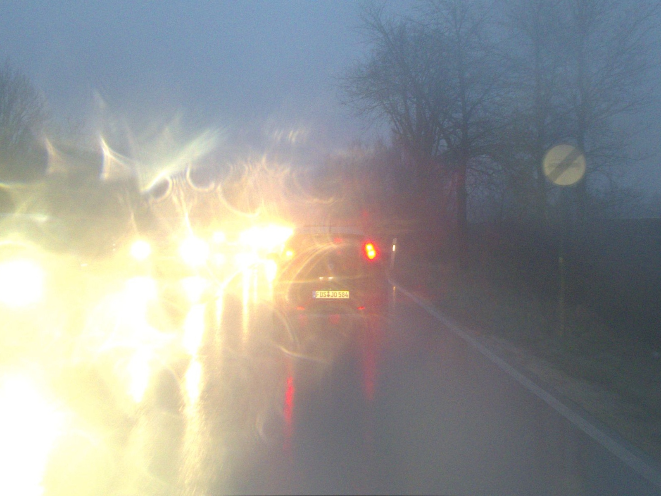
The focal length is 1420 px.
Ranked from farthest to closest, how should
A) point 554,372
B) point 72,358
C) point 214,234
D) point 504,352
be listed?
1. point 214,234
2. point 504,352
3. point 72,358
4. point 554,372

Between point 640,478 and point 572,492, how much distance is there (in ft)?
34.3

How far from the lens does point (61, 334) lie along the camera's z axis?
16.8 m

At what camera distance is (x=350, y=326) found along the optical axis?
19237 millimetres

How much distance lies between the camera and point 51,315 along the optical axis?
16918 millimetres

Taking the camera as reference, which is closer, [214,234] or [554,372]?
[554,372]

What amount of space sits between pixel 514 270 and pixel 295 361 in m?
3.21

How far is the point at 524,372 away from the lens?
1469cm

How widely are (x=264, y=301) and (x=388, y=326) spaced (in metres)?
1.72

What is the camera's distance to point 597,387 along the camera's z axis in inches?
541

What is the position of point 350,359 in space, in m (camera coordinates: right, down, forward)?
(0.27, 1.50, 19.24)

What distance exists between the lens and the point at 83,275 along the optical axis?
1701cm

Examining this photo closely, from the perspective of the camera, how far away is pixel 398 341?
1933cm

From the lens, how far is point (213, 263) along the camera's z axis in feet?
136

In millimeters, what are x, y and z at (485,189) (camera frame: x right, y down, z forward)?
(2099, -785, 19140)

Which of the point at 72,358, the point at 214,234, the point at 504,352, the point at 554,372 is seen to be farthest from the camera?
the point at 214,234

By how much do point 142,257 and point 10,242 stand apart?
2438cm

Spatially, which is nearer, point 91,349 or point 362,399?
point 91,349

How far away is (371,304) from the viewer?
1924cm

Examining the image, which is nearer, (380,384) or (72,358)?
(72,358)

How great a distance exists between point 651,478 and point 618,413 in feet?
8.99

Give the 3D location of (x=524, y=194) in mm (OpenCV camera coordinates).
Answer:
(2624, -726, 19126)

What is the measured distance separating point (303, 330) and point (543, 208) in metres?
3.64
